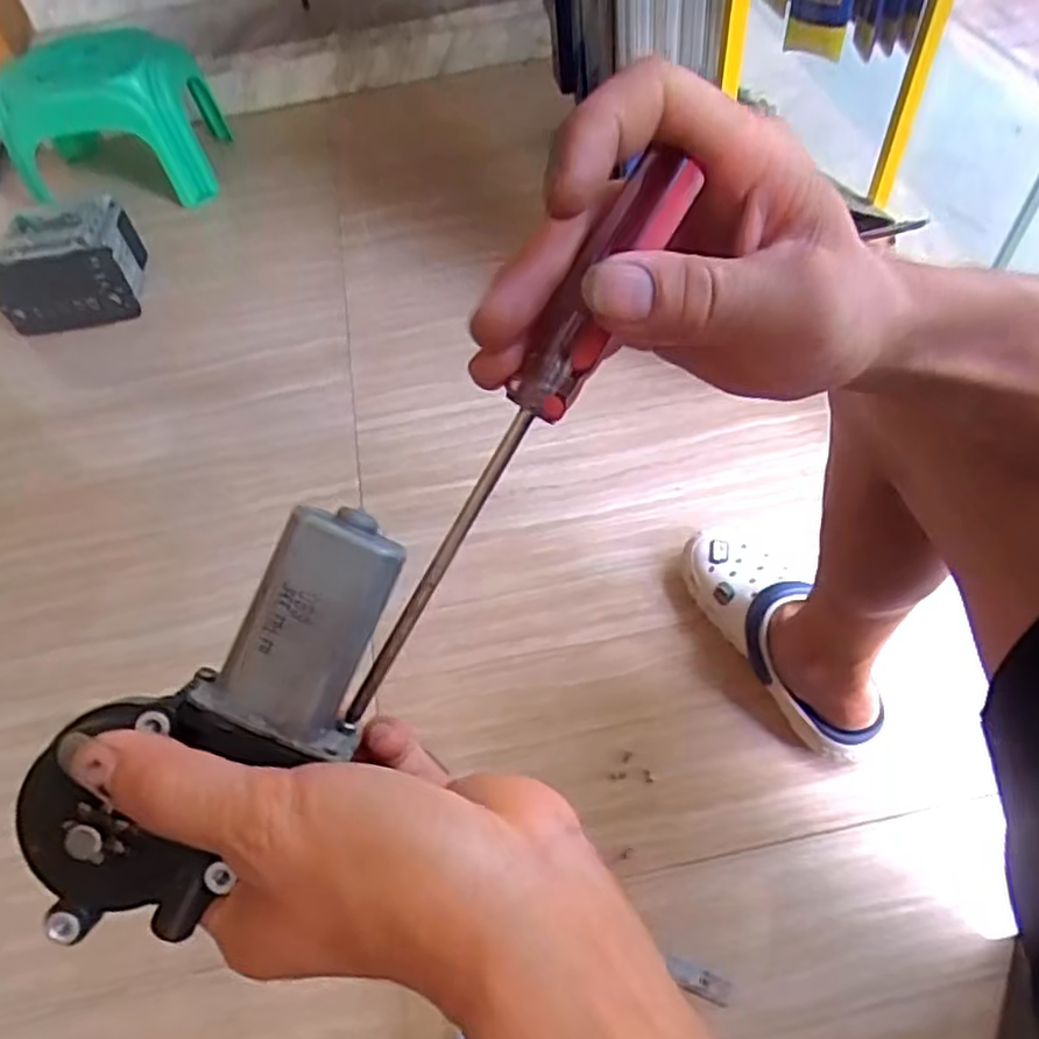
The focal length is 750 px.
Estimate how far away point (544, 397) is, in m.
0.22
